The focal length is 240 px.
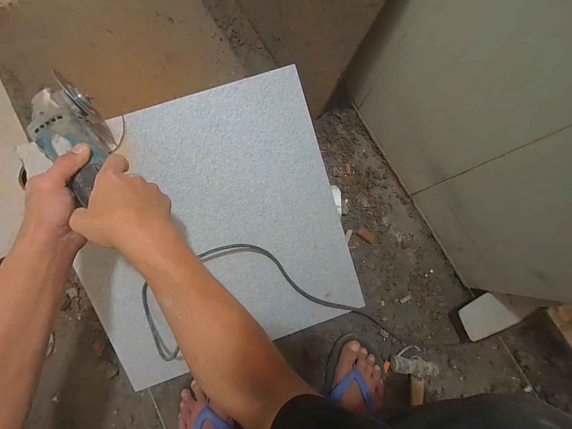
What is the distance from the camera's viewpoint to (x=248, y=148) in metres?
0.448

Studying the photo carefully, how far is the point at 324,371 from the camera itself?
0.513 m

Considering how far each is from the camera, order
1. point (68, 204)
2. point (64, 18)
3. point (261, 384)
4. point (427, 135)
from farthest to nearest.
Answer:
point (64, 18), point (427, 135), point (68, 204), point (261, 384)

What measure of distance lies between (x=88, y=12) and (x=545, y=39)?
36.07 inches

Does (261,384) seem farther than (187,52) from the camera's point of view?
No

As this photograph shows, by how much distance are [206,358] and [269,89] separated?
42.3 centimetres

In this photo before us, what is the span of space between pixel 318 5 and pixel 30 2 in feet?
2.348

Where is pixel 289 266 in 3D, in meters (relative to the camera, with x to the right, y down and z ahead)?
(0.006, 0.103, 0.486)

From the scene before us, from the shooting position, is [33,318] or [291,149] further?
[291,149]

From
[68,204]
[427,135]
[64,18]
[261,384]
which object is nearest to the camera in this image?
[261,384]

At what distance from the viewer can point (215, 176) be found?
448 millimetres

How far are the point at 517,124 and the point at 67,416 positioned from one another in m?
0.930

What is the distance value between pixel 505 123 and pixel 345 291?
0.387 metres

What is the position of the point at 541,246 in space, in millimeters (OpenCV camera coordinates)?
(366, 47, 348)

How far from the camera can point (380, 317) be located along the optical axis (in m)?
0.543

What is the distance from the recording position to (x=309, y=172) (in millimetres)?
467

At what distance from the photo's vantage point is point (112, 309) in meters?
0.460

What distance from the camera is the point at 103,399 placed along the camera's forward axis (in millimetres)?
480

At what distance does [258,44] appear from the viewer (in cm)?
64.6

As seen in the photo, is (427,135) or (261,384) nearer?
(261,384)

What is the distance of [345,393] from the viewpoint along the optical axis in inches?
18.64

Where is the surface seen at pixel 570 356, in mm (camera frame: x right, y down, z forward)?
(570, 285, 487)

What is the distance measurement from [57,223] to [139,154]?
0.180m
